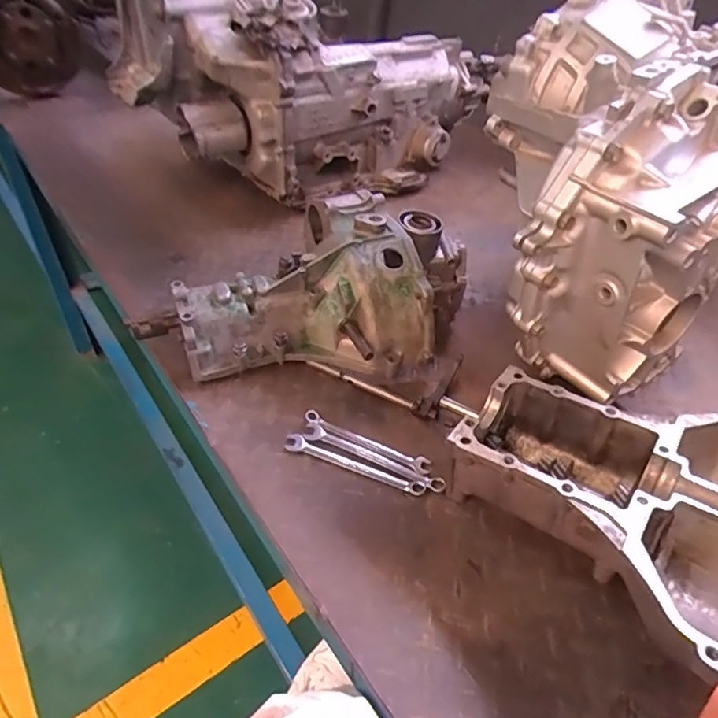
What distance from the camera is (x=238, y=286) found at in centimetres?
65.9

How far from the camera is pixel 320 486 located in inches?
22.01

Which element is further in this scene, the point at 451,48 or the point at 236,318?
the point at 451,48

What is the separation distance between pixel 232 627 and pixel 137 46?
1.109 m

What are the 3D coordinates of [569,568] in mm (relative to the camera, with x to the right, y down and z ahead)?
(205, 204, 516)

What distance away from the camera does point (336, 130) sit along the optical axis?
0.953 m

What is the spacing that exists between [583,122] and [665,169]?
0.089 metres

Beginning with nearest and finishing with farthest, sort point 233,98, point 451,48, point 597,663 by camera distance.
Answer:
point 597,663, point 233,98, point 451,48

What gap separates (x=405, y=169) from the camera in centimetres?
107.1

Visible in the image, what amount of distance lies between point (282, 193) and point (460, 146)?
453 millimetres

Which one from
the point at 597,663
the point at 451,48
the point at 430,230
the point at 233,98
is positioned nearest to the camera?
the point at 597,663

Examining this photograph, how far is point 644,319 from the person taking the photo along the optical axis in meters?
0.563

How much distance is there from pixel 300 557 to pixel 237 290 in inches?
12.95

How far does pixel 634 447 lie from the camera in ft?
1.684

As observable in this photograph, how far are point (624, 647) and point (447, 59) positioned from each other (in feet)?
3.356

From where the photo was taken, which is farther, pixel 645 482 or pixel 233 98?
pixel 233 98

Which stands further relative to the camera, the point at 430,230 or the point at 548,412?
the point at 430,230

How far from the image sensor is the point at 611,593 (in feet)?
1.640

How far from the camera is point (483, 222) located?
1.007 m

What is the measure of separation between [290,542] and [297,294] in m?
0.302

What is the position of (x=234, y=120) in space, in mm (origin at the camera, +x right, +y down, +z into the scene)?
(-212, -407, 903)

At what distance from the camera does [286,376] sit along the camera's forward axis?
67.2 centimetres

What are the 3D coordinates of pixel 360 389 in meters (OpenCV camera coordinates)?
(0.002, 0.038, 0.668)
